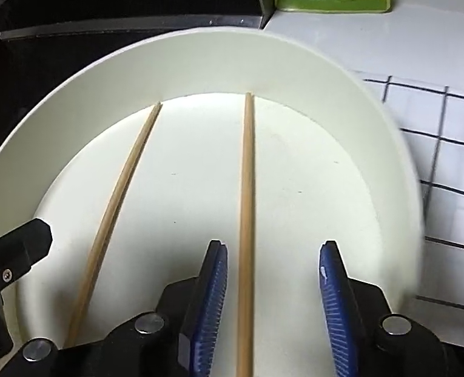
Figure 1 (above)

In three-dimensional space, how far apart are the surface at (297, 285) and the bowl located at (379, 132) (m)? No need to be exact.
0.09 m
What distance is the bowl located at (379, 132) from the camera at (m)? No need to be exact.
0.18 m
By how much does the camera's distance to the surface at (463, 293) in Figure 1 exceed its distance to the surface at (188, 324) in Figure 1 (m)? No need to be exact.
0.10 m
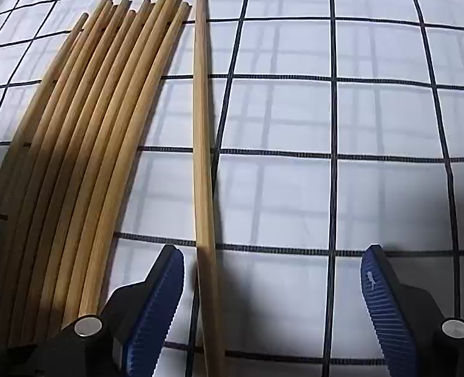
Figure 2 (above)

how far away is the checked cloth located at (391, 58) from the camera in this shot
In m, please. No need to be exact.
0.15 m
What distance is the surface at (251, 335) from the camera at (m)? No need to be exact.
0.12 m
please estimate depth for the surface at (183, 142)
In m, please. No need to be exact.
0.16 m
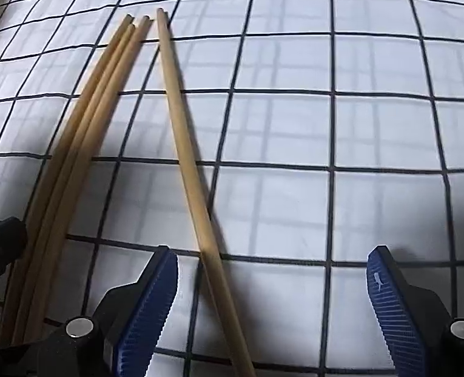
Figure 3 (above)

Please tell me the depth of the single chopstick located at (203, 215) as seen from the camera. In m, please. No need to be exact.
0.15 m
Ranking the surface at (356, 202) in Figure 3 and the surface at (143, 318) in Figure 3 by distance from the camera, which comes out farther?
The surface at (356, 202) in Figure 3
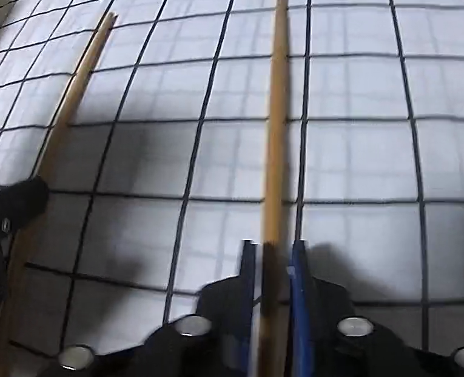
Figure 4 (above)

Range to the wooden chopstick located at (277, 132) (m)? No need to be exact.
0.15 m
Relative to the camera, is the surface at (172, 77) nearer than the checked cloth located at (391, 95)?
No
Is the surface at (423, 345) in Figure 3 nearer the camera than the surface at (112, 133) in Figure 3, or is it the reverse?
The surface at (423, 345) in Figure 3
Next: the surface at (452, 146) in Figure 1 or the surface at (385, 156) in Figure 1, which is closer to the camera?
The surface at (385, 156) in Figure 1
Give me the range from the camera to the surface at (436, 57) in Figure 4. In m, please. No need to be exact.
0.15 m
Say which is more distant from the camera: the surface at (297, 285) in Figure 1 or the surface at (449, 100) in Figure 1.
The surface at (449, 100) in Figure 1
